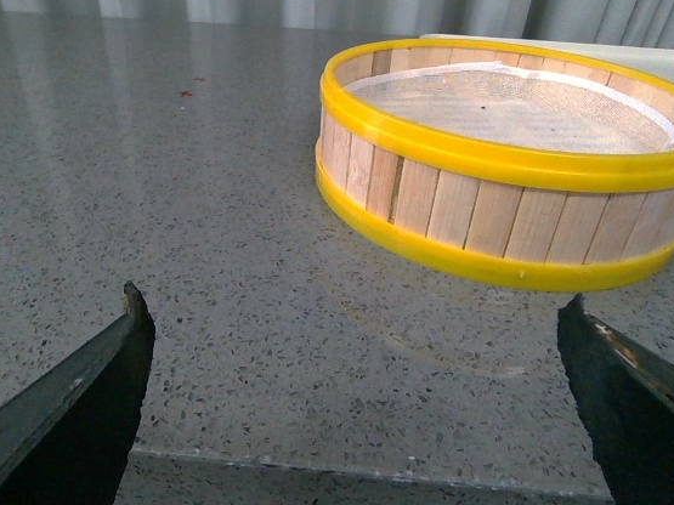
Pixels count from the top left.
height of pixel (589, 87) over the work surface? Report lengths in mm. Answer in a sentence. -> It's 47 millimetres up.
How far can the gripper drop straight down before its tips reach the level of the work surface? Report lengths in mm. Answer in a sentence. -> I'd estimate 69 millimetres.
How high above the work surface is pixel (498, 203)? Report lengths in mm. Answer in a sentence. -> Its height is 41 millimetres.
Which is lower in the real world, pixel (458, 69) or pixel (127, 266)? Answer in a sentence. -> It's pixel (127, 266).
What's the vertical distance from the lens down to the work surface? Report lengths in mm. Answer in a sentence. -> The camera is at 140 millimetres.
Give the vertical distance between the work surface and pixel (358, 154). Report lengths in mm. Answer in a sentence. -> It's 42 millimetres up.
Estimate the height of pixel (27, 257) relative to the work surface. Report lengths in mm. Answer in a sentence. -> Its height is 0 millimetres.
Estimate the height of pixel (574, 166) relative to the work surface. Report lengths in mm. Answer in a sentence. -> It's 62 millimetres up.
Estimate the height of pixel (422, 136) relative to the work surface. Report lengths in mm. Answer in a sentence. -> Its height is 63 millimetres.
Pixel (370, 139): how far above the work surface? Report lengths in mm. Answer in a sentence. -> Its height is 54 millimetres.
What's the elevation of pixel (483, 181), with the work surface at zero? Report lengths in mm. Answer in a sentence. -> Its height is 50 millimetres.
